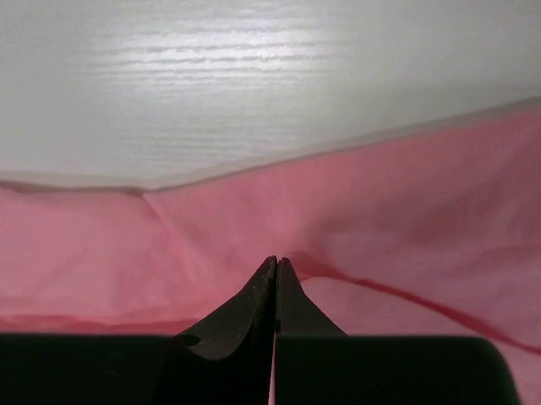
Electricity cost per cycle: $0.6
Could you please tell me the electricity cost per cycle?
$0.6 per cycle
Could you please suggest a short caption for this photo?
Gripper above pink fabric
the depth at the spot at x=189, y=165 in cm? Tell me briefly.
17.3cm, roughly.
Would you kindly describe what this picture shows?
A dark two-fingered gripper is held over a piece of pink cloth with a few folds, lying on a pale, shiny surface.
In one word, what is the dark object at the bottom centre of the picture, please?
Gripper
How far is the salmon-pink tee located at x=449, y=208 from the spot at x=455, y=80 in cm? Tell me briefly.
4.8cm
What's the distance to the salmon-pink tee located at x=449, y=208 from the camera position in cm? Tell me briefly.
Approximately 15.2cm.
